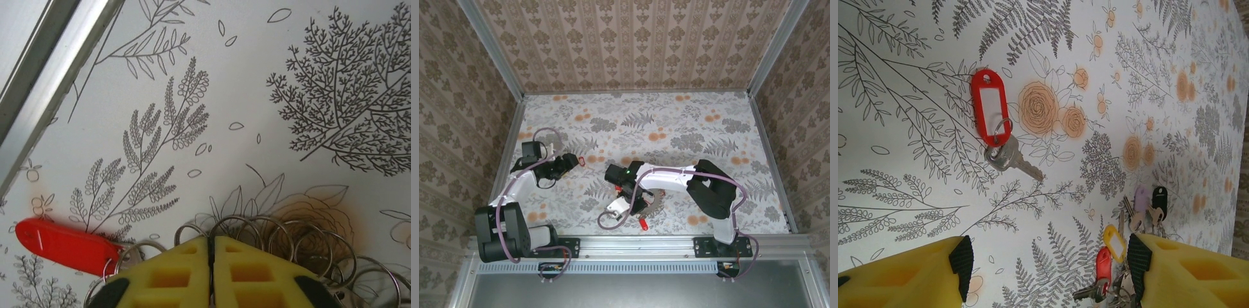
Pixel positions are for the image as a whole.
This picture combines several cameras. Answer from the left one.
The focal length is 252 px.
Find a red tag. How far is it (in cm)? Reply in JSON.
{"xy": [61, 244], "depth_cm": 11.1}
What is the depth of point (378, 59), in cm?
8.4
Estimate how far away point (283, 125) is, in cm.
9.2
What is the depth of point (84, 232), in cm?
11.2
